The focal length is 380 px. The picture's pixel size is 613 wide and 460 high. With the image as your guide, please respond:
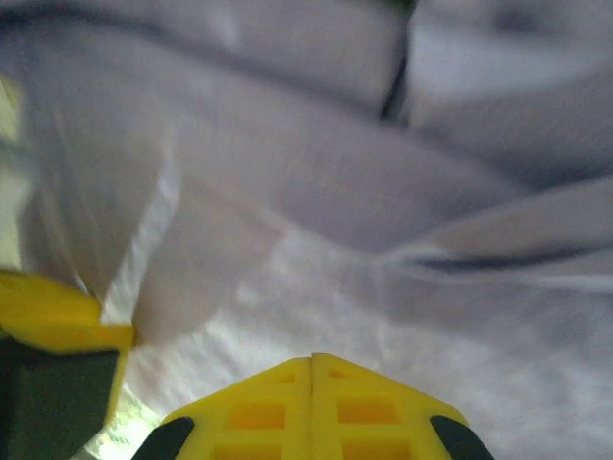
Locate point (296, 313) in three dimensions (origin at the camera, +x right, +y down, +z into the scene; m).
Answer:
(-0.004, 0.030, 0.139)

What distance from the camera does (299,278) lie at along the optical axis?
0.446 ft

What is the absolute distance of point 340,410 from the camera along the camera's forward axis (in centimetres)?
7.0

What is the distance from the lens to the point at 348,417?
72 mm

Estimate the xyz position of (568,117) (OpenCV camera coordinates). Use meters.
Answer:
(0.067, -0.029, 0.097)

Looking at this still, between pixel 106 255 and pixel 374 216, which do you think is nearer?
pixel 374 216

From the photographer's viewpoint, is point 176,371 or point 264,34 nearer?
point 264,34

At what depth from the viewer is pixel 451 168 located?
10.5cm

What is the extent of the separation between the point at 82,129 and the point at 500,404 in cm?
18.5

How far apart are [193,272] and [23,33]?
4.68 inches

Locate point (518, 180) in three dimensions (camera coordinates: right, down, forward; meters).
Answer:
(0.058, -0.013, 0.104)

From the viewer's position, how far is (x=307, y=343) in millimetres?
140

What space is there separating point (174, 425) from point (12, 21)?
176 millimetres

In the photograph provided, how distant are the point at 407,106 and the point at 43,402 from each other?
0.14 meters

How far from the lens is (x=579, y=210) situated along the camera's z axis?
0.312ft

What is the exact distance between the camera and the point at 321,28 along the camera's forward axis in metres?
0.12

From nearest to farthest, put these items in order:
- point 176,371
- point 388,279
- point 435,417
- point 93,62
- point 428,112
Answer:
point 435,417 → point 428,112 → point 388,279 → point 93,62 → point 176,371

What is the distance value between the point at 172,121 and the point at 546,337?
0.14 m

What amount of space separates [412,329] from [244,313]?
64mm

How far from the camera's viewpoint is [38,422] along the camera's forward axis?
4.70 inches

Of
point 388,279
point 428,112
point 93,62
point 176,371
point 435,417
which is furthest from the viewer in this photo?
point 176,371

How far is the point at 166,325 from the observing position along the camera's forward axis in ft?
0.56

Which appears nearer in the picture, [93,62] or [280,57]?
[280,57]
